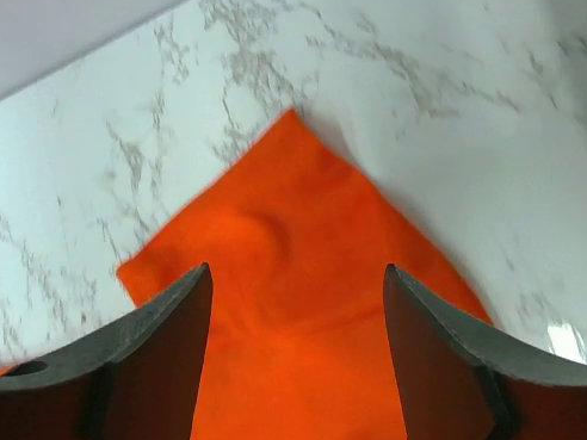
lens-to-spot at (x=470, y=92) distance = 0.224 meters
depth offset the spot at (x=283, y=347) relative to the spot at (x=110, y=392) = 0.178 meters
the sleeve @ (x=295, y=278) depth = 0.248 meters
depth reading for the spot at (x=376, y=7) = 0.243 meters
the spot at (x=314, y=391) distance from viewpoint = 0.246 meters
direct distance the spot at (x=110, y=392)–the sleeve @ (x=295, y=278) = 0.177 meters
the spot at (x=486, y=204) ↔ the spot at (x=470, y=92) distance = 0.055 meters
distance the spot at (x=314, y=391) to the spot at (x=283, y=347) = 0.028 meters
